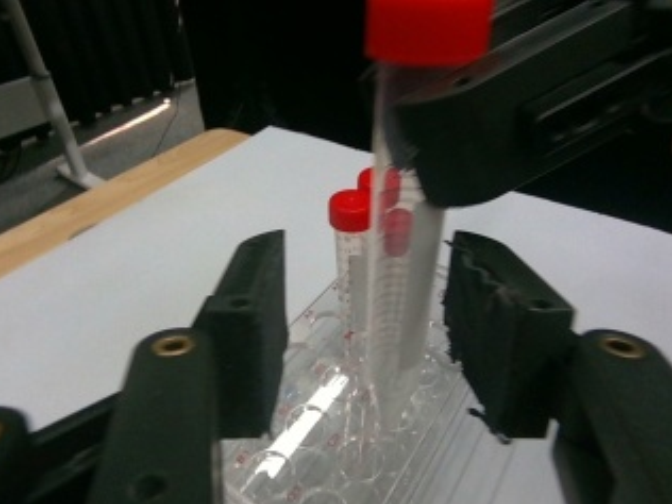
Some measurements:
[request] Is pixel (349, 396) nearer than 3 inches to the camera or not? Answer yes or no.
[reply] no
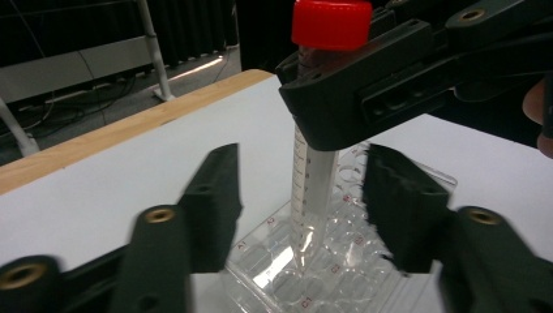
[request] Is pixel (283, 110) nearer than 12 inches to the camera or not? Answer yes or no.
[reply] no
